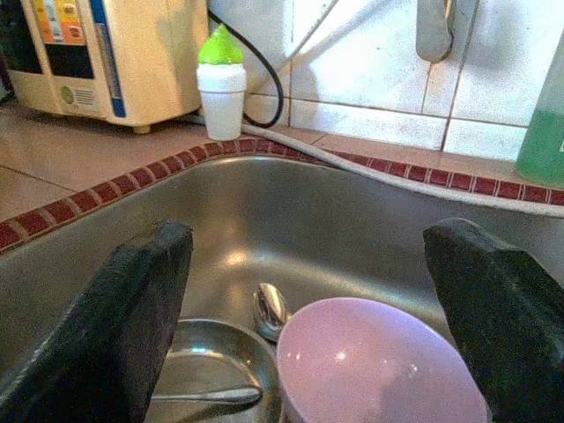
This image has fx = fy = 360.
distance camera the surface at (174, 212)
Reply in plain English. It's roughly 352 mm from the lens.
what depth is the glossy lilac bowl at (379, 370) at
Reply in plain English. Depth: 283 mm.
Find the distance between the small steel dish at (212, 366) and the camera. Reply in plain English. About 299 mm from the camera.
Depth of the surface at (150, 219) from the viewer? Reply in plain English. Somewhere near 327 mm.
quick check: the surface at (516, 377) or the surface at (331, 57) closer to cam? Reply in plain English. I'd say the surface at (516, 377).
Give me the depth of the surface at (325, 121). Reply in plain English. Depth: 439 mm.
does the surface at (358, 144) exceed 200 mm in distance from the camera
True or false? true
